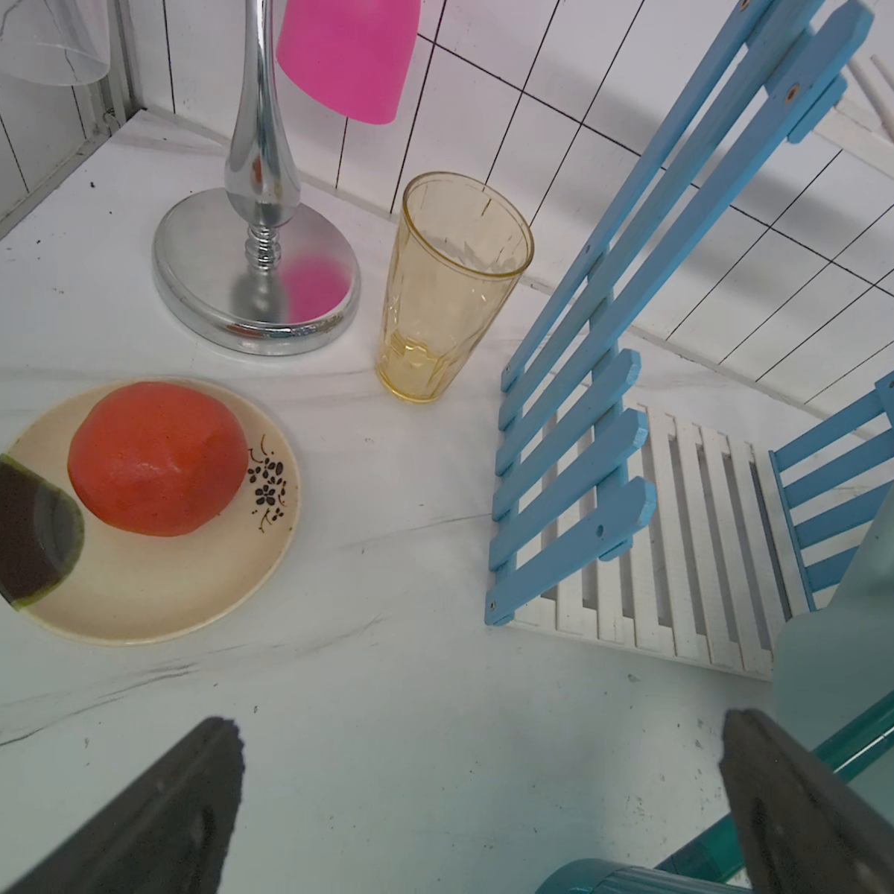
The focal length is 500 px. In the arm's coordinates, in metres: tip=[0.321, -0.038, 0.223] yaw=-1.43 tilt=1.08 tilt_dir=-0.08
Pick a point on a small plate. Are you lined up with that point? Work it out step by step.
Small plate: pixel (109, 585)
Going straight down, the gripper lands at: (302, 769)
Error right in the picture ≈ -0.112 m
Error up in the picture ≈ 0.077 m
Picture right, in the arm's axes = (cos(yaw), sin(yaw)) = (cos(-1.43), sin(-1.43)) = (0.140, -0.990)
Picture up, in the arm's axes = (-sin(yaw), cos(yaw)) = (0.990, 0.140)
Move = error right * picture right + error up * picture up = -0.112 * (0.140, -0.990) + 0.077 * (0.990, 0.140) = (0.061, 0.122) m
Goal = tip + move = (0.321, -0.038) + (0.061, 0.122) = (0.382, 0.084) m
Length of the move = sqrt(0.061^2 + 0.122^2) = 0.136 m
Lined up (within 0.02 m)? 0.136 >= 0.02, so no
